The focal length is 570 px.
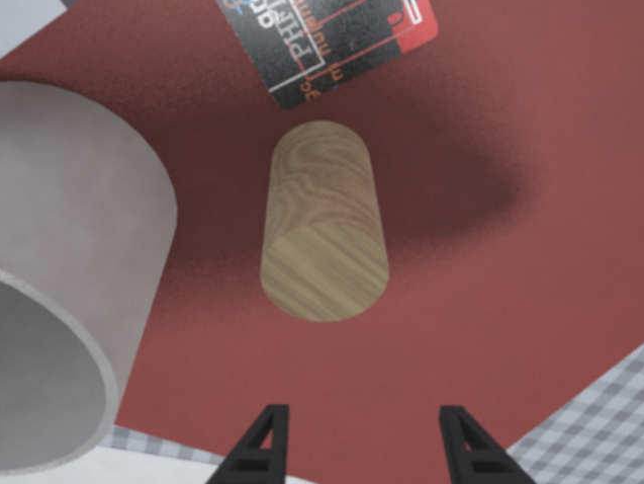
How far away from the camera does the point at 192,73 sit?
0.577 feet

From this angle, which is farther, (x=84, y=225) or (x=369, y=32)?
(x=369, y=32)

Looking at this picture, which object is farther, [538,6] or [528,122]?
[528,122]

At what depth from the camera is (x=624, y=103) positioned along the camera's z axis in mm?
185

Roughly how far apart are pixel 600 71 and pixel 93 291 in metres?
0.161

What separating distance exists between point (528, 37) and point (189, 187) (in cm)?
12.0

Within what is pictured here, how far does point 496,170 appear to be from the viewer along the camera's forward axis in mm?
199

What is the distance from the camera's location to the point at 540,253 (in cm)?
22.1

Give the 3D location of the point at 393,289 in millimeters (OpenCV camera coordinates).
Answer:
(29, 19, 231)

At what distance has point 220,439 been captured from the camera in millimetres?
290

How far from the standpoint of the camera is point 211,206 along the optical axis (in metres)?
0.205

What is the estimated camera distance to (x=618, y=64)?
0.580 feet

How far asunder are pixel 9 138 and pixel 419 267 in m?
0.146

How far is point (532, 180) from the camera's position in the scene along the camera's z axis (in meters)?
0.201

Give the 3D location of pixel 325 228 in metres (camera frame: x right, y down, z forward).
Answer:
(0.001, -0.003, 0.141)

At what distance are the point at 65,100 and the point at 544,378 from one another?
230 millimetres

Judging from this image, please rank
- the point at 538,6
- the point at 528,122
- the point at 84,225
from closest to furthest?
1. the point at 84,225
2. the point at 538,6
3. the point at 528,122
